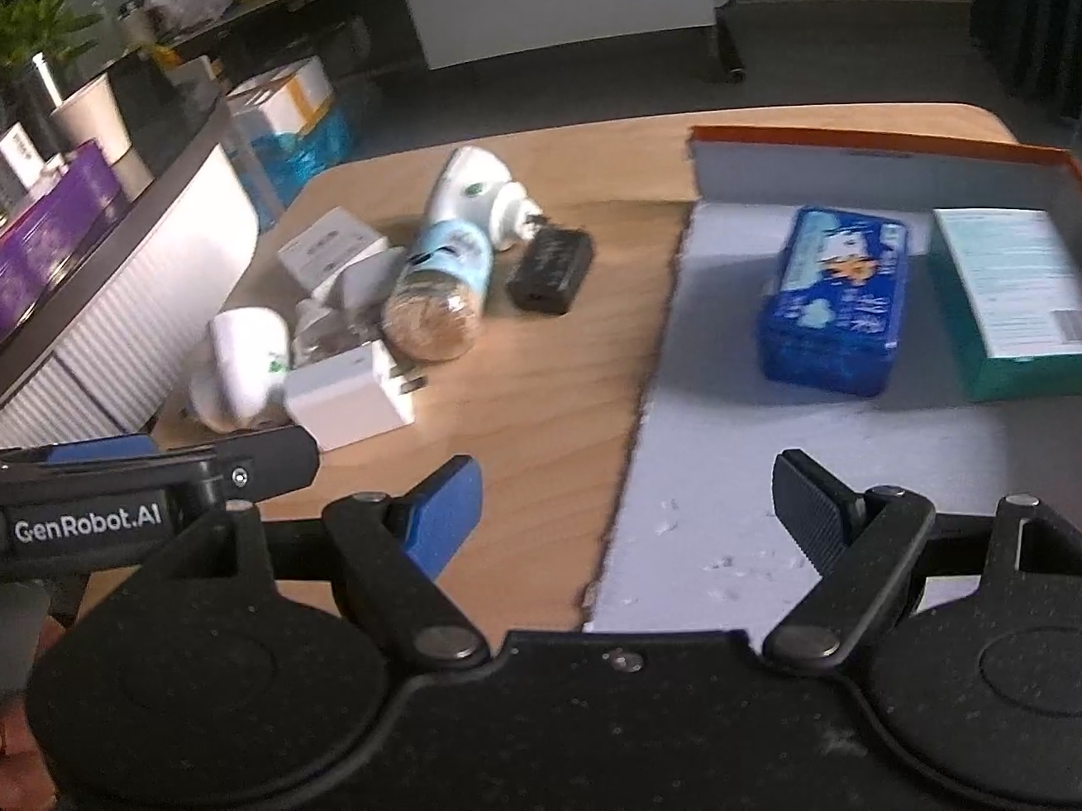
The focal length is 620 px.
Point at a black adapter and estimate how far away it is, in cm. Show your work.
Pixel: (553, 270)
Edges: (522, 254), (581, 285)
Size in the image = √((581 − 522)² + (285 − 254)²) = 67 px
Actual size ≈ 3.5 cm
Distance from the camera = focal length × actual size ÷ size in the image = 620 × 3.5 ÷ 67 = 32.4 cm
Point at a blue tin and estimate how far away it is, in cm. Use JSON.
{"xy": [838, 303], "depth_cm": 23.2}
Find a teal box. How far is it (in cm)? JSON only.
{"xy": [1020, 299], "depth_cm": 21.7}
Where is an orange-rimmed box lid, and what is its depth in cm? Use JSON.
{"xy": [705, 480], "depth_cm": 22.1}
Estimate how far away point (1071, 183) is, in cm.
24.9
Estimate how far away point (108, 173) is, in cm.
43.5
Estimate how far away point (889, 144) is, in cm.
28.7
